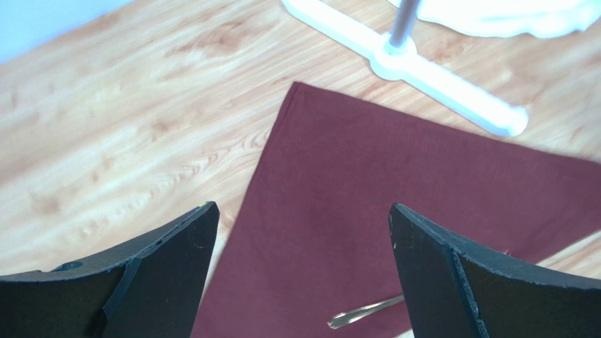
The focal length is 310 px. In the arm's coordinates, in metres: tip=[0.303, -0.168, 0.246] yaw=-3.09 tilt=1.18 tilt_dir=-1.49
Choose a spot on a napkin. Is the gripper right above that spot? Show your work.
Napkin: at (355, 157)
Spot straight below the gripper: (320, 244)
Offset right in the picture ≈ 0.047 m
Offset up in the picture ≈ 0.112 m
Picture right, in the arm's axes = (cos(yaw), sin(yaw)) = (cos(-3.09), sin(-3.09)) = (-0.999, -0.052)
Picture up, in the arm's axes = (-sin(yaw), cos(yaw)) = (0.052, -0.999)
Move = offset right × picture right + offset up × picture up = 0.047 × (-0.999, -0.052) + 0.112 × (0.052, -0.999) = (-0.041, -0.114) m
New position = tip + move = (0.303, -0.168) + (-0.041, -0.114) = (0.262, -0.282) m
Length of the move = √((-0.041)² + (-0.114)²) = 0.121 m
Lined up (within 0.02 m)? 0.121 ≥ 0.02, so no
